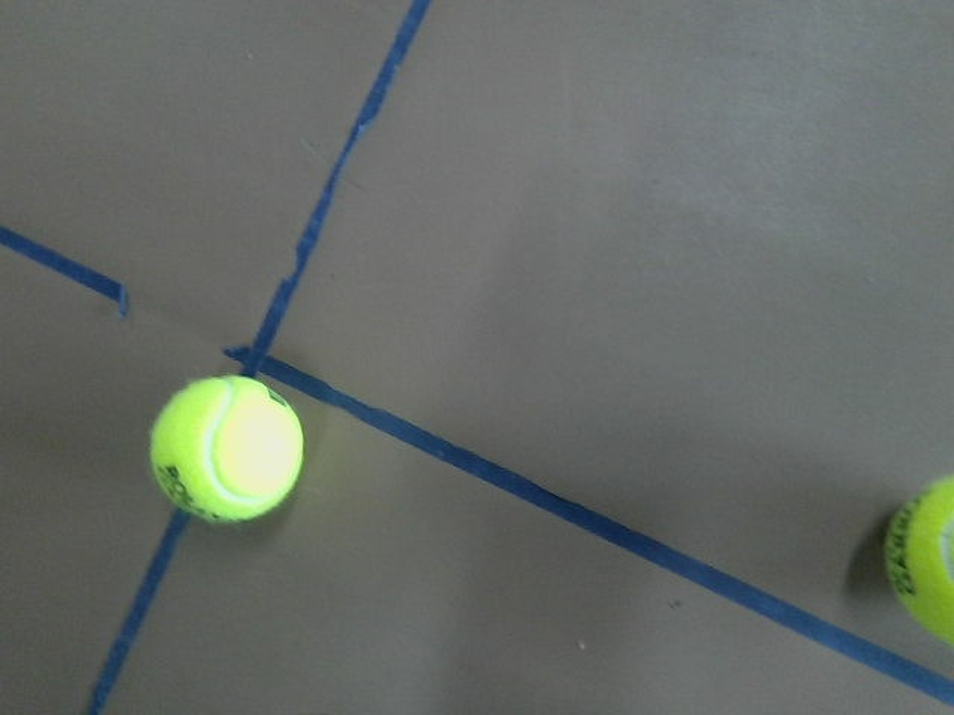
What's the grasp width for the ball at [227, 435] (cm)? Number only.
7
